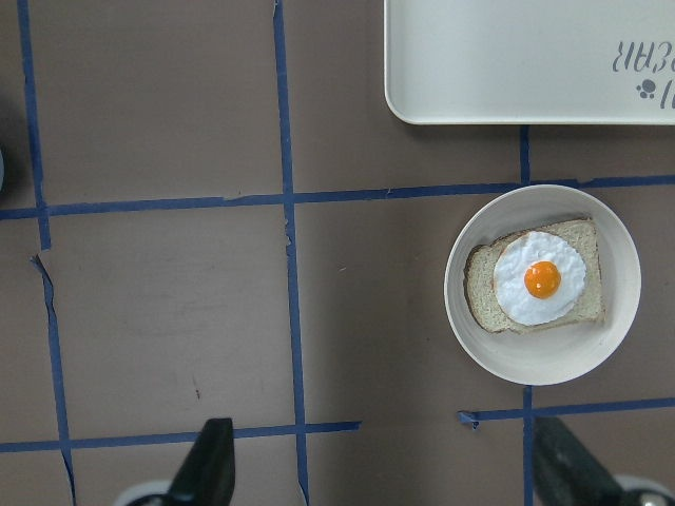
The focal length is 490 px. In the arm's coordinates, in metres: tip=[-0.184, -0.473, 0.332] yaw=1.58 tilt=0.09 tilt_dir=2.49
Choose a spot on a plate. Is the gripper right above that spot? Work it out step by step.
Plate: at (554, 355)
Going straight down, the gripper lands at: (337, 297)
Error right in the picture ≈ 0.221 m
Error up in the picture ≈ -0.065 m
Picture right, in the arm's axes = (cos(yaw), sin(yaw)) = (cos(1.58), sin(1.58)) = (-0.009, 1.000)
Picture up, in the arm's axes = (-sin(yaw), cos(yaw)) = (-1.000, -0.009)
Move = error right × picture right + error up × picture up = 0.221 × (-0.009, 1.000) + (-0.065) × (-1.000, -0.009) = (0.063, 0.222) m
Goal = tip + move = (-0.184, -0.473) + (0.063, 0.222) = (-0.121, -0.251) m
Length of the move = √(0.063² + 0.222²) = 0.231 m
Lined up (within 0.02 m)? 0.231 ≥ 0.02, so no
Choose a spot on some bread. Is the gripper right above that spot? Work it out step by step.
Bread: at (580, 234)
Going straight down, the gripper lands at: (337, 297)
Error right in the picture ≈ 0.241 m
Error up in the picture ≈ 0.059 m
Picture right, in the arm's axes = (cos(yaw), sin(yaw)) = (cos(1.58), sin(1.58)) = (-0.009, 1.000)
Picture up, in the arm's axes = (-sin(yaw), cos(yaw)) = (-1.000, -0.009)
Move = error right × picture right + error up × picture up = 0.241 × (-0.009, 1.000) + 0.059 × (-1.000, -0.009) = (-0.061, 0.240) m
Goal = tip + move = (-0.184, -0.473) + (-0.061, 0.240) = (-0.245, -0.233) m
Length of the move = √((-0.061)² + 0.240²) = 0.248 m
Lined up (within 0.02 m)? 0.248 ≥ 0.02, so no
